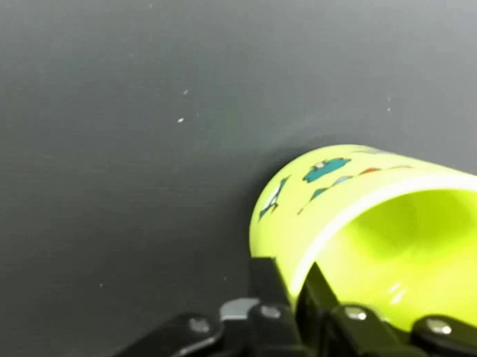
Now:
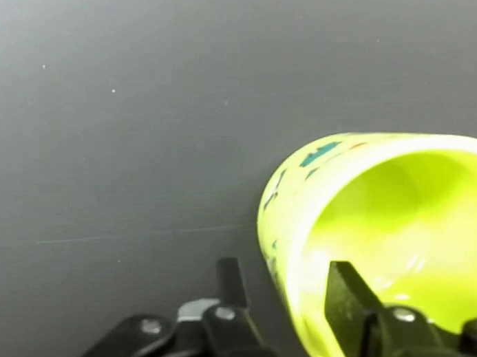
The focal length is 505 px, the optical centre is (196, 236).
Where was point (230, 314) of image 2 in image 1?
on the gripper
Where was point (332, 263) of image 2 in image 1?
moved
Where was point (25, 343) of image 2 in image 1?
out of view
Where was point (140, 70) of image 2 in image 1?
out of view
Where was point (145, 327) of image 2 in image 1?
on the gripper
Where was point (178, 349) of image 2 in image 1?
on the gripper
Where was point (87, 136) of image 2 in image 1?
out of view
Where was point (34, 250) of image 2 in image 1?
out of view
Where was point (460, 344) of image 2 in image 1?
on the gripper
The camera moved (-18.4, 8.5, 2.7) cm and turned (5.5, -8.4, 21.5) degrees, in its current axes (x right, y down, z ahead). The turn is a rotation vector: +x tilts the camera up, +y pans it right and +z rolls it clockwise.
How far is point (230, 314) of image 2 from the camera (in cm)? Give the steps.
Same point in image 1: it moves with the camera, so can't triangulate
Depth by eye ≈ 12.6 cm
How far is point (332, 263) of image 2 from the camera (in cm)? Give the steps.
Same point in image 1: it moved, so can't triangulate
Depth by eye ≈ 16.3 cm
